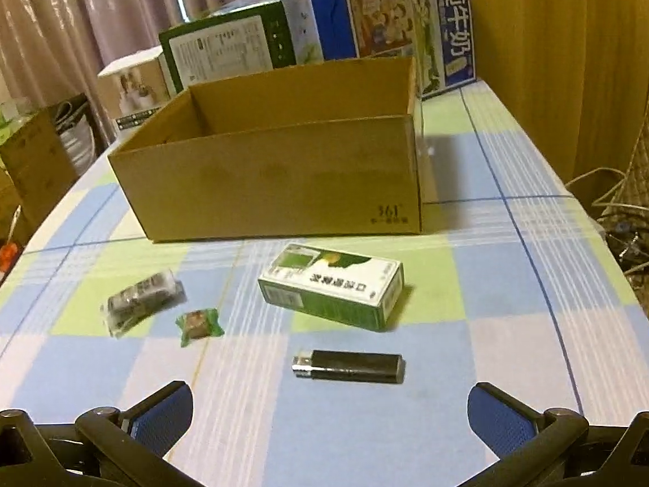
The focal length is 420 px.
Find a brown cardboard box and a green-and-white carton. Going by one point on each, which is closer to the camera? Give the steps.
Brown cardboard box: pixel (292, 151), depth ≈ 37.9 cm
Green-and-white carton: pixel (352, 289), depth ≈ 33.6 cm
Depths: 33.6 < 37.9
Closer to the camera: green-and-white carton
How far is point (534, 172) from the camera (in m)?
0.47
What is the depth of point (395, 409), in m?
0.28
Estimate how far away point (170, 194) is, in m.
0.44
